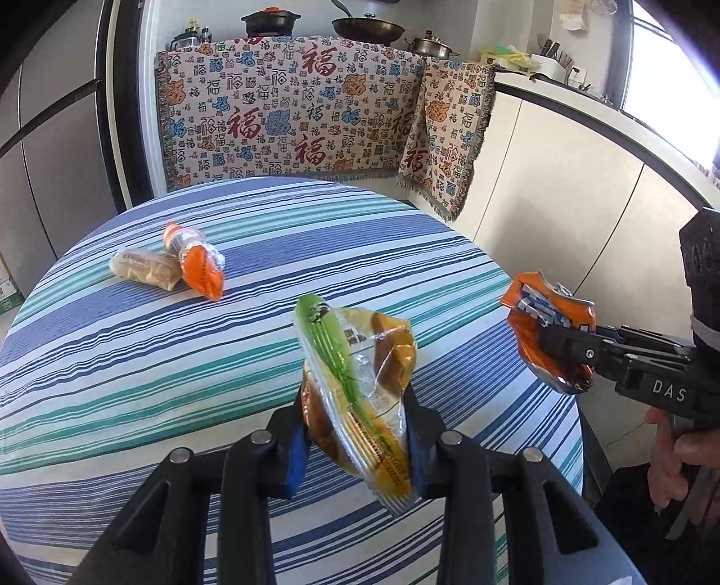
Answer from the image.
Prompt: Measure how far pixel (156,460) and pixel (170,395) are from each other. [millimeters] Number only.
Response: 48

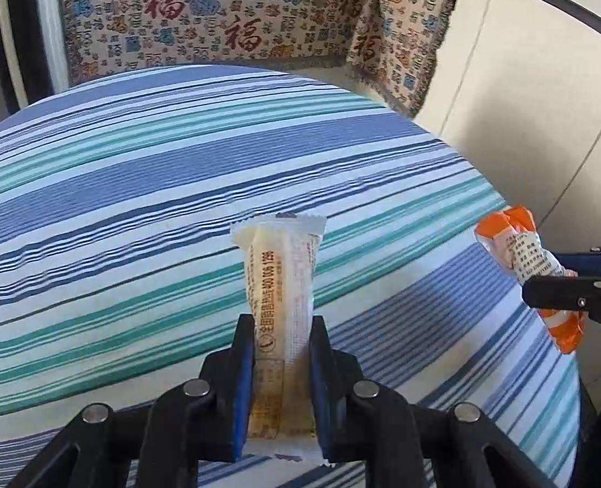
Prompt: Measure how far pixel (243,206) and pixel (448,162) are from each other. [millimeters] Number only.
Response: 240

